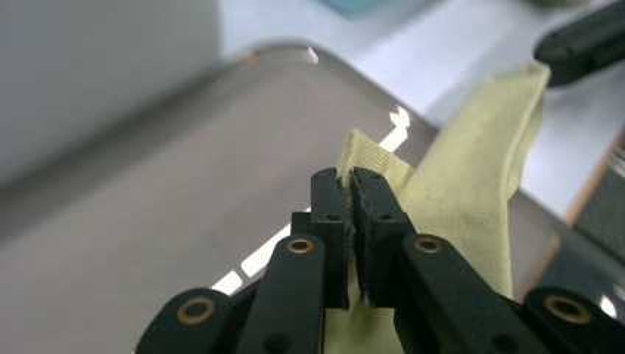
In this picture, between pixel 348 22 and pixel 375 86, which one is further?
pixel 348 22

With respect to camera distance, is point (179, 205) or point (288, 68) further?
point (288, 68)

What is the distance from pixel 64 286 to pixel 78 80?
0.249ft

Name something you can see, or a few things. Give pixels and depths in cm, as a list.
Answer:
- cloth [473,168]: 12.4 cm

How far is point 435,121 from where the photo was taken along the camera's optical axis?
0.549ft

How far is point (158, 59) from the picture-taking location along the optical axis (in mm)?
138

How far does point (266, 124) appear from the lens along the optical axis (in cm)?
15.7

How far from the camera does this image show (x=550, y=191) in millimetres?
151

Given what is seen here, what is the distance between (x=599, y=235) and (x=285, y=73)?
172mm

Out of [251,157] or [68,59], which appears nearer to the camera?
[68,59]

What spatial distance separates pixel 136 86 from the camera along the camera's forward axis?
13.9 cm

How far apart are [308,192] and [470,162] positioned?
67 millimetres

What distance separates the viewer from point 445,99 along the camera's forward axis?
176 millimetres

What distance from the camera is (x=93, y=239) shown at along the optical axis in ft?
0.405

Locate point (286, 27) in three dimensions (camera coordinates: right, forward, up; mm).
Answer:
(-16, 195, 92)

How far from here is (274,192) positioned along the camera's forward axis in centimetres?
14.0

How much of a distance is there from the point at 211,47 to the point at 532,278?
0.175 meters

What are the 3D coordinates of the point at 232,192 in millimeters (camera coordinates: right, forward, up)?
(-35, 138, -7)
